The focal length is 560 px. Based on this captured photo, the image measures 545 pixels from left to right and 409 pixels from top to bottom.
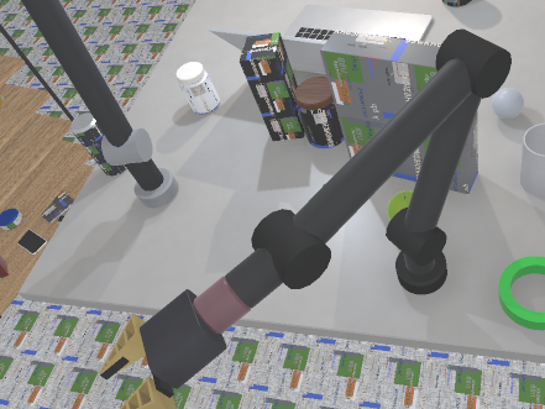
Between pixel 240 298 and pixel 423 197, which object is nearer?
pixel 240 298

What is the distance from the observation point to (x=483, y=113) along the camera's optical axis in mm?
1024

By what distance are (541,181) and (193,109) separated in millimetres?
736

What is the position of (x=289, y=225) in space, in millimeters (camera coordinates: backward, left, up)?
(-581, -19, -21)

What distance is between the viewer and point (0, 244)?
227.0cm

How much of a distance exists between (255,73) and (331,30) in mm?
375

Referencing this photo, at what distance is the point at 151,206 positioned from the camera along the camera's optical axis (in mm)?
1114

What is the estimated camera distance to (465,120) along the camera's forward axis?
0.65 metres

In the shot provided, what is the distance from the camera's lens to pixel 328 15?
133.9 cm

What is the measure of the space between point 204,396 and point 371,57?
1345 millimetres

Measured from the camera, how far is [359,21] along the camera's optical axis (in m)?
1.29

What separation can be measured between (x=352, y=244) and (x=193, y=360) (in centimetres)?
42.8

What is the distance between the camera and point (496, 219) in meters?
0.88

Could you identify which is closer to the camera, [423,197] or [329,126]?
[423,197]

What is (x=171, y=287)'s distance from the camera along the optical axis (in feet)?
3.25

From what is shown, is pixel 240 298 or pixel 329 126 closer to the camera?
pixel 240 298

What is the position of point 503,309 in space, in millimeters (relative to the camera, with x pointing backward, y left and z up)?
(-779, -333, -152)

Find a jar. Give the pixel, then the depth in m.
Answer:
(198, 88), 1.196 m
